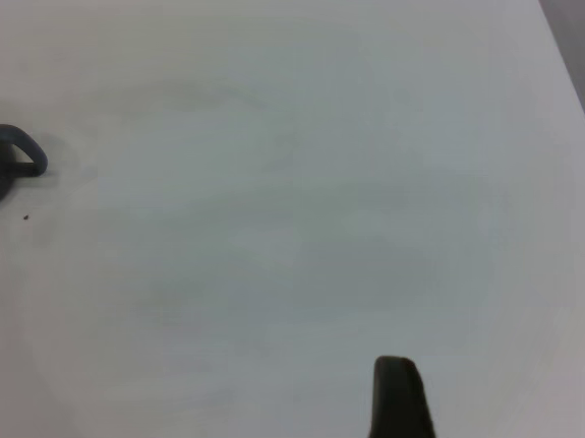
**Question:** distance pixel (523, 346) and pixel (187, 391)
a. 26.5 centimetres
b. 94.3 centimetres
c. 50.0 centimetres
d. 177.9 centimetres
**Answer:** a

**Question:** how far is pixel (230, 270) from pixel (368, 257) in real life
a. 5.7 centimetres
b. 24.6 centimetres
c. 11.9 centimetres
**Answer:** c

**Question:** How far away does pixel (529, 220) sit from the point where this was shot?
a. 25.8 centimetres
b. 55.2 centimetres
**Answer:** b

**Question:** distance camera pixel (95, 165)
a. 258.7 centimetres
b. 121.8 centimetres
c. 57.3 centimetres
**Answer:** c

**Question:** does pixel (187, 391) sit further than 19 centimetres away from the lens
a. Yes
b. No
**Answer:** a

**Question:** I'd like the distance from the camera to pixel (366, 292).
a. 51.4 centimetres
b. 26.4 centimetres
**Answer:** a

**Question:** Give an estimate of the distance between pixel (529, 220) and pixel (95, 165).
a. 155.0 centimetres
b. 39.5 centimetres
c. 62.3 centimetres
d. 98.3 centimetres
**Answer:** b

